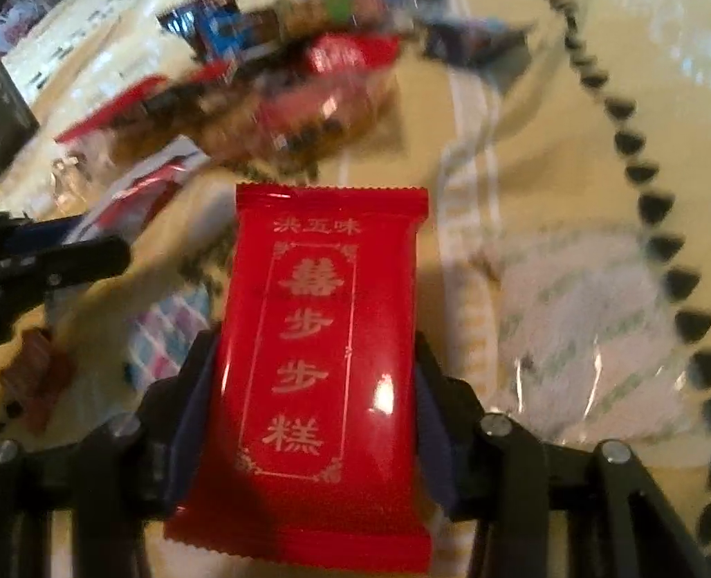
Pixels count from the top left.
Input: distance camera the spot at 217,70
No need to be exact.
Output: approximately 0.24 metres
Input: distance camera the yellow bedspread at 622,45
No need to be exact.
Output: approximately 0.20 metres
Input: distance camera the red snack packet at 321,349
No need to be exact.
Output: approximately 0.11 metres
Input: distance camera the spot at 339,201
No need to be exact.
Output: approximately 0.13 metres
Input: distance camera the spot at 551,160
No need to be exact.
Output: approximately 0.17 metres
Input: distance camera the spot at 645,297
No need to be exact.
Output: approximately 0.13 metres
